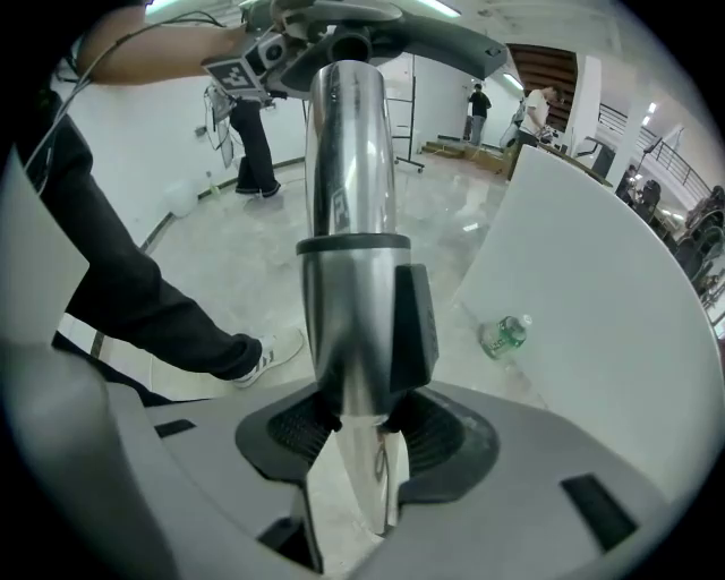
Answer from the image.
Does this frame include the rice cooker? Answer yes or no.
No.
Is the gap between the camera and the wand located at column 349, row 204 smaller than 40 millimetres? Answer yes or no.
No.
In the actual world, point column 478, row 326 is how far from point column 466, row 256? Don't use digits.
Four hundred ten millimetres.
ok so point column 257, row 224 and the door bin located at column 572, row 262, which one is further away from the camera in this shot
No door bin visible.
